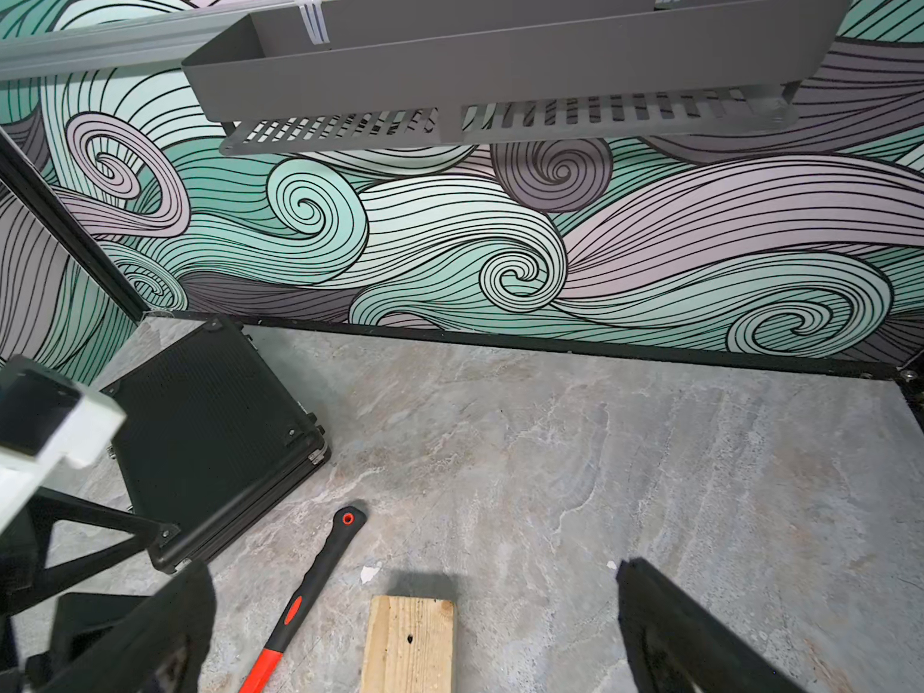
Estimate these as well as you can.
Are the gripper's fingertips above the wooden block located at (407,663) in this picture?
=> Yes.
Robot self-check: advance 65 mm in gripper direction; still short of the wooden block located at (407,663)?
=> Yes.
